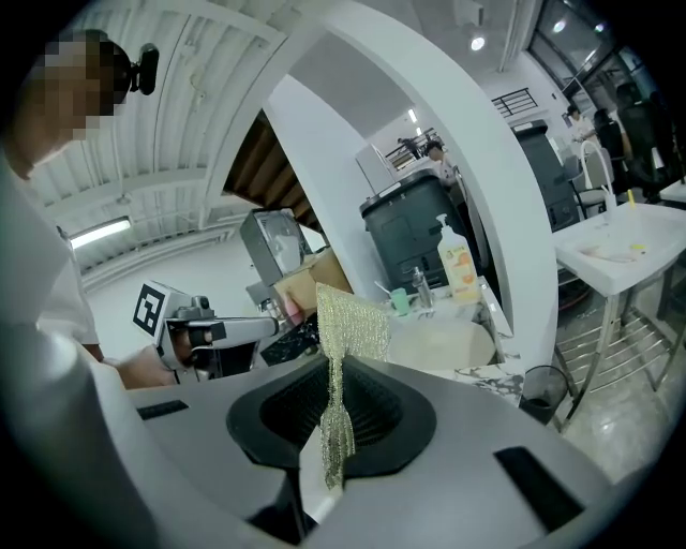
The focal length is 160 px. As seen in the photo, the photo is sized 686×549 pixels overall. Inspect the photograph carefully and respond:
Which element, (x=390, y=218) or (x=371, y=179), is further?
(x=371, y=179)

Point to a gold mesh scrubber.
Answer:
(348,323)

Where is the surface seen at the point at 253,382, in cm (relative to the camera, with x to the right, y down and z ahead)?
(-4.1, 5.1, 6.4)

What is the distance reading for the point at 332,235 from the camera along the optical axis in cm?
108.4

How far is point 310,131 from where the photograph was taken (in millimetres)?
1256

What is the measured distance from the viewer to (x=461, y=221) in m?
0.788

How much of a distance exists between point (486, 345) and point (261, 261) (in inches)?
79.57

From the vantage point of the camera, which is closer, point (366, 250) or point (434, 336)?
point (434, 336)

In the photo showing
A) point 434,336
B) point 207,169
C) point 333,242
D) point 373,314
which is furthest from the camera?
point 207,169

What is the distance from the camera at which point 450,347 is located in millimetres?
475

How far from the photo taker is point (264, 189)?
217.9cm

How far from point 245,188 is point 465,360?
2955 millimetres

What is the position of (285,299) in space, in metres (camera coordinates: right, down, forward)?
(-0.428, 0.193, 1.219)

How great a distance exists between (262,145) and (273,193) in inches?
30.43

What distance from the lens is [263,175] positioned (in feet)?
6.378

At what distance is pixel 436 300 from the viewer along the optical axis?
60.3 cm

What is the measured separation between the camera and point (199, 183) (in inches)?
60.49

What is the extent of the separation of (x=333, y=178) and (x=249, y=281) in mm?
2754
